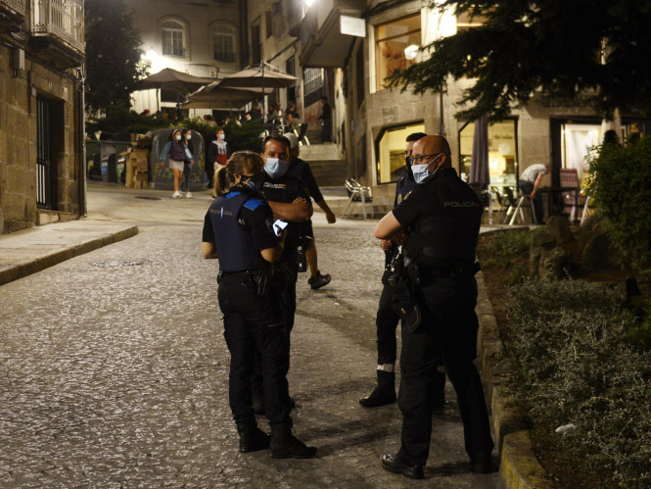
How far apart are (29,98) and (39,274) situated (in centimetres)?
738

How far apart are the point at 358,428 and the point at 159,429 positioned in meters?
1.20

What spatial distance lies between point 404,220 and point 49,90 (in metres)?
15.6

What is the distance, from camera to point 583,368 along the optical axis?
186 inches

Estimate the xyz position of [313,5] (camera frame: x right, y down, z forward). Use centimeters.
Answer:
(-46, -940, 3315)

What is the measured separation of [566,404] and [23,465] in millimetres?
2889

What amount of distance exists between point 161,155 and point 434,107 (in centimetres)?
982

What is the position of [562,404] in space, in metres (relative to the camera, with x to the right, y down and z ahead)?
(1.28, 0.86, 4.51)

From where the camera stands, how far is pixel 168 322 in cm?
799

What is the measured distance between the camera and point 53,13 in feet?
58.4

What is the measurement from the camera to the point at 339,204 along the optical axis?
76.8ft

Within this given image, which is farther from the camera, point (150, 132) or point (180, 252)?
point (150, 132)

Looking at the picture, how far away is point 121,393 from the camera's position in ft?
18.9

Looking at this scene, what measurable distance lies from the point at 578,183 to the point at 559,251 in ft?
47.7

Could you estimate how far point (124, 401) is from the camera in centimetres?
559

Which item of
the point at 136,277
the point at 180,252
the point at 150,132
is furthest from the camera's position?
the point at 150,132

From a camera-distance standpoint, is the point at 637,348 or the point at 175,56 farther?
the point at 175,56

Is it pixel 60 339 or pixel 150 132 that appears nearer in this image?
pixel 60 339

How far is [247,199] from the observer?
15.6 ft

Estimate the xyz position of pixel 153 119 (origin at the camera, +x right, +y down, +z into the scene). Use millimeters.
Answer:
(-6882, -5006, 33761)

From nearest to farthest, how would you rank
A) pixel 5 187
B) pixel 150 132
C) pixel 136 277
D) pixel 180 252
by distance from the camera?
pixel 136 277, pixel 180 252, pixel 5 187, pixel 150 132

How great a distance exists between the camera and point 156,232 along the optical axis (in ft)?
53.1

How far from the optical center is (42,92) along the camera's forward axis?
18116 mm
